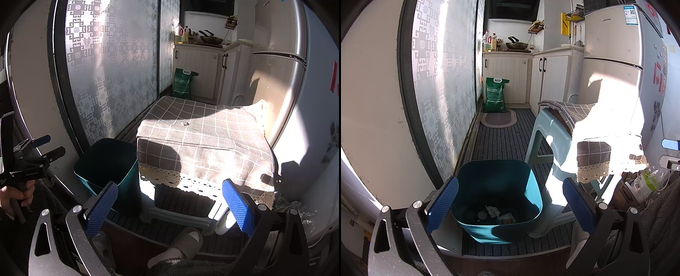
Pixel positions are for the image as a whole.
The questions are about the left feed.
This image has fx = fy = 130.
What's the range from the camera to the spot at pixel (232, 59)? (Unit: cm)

About 59.4 centimetres.

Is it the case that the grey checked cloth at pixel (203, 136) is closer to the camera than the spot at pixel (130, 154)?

yes

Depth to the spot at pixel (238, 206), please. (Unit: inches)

Maybe 3.1 inches.

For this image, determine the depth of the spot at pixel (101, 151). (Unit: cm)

The depth is 52.0 centimetres.

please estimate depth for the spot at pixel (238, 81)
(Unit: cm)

Approximately 56.3 centimetres.

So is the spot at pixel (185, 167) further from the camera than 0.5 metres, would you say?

no

